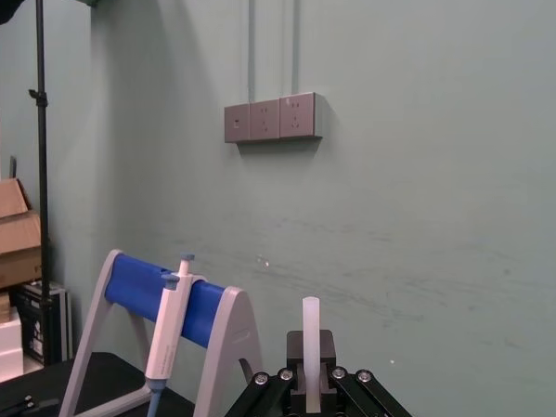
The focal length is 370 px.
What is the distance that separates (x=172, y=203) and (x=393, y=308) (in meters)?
0.707

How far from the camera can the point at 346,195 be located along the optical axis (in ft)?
2.402

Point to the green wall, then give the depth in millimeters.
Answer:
(433, 213), 629 millimeters

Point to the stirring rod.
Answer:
(310, 333)

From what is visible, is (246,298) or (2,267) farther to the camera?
(2,267)

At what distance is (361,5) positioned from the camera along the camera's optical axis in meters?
0.699

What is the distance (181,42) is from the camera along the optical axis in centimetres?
104.6

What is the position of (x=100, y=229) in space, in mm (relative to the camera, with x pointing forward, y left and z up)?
(1395, 671, -81)

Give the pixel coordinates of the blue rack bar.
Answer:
[135,283]

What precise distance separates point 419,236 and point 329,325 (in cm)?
27.2

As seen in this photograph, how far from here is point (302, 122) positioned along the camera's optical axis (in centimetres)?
74.5

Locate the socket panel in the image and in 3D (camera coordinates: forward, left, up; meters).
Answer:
(270, 121), at (0.797, 0.016, 0.190)

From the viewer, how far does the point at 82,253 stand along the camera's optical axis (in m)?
1.508

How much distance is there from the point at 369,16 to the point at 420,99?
19.8 centimetres

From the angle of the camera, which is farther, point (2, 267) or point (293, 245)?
point (2, 267)

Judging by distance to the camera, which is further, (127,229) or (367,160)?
(127,229)

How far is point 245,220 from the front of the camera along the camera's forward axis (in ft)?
2.987

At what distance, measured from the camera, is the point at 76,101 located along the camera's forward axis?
4.866 feet

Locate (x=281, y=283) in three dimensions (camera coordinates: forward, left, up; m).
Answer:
(0.846, -0.009, -0.174)

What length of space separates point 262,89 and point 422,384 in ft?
2.302

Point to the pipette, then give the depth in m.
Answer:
(165, 341), 0.423 m

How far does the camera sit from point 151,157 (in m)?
1.160
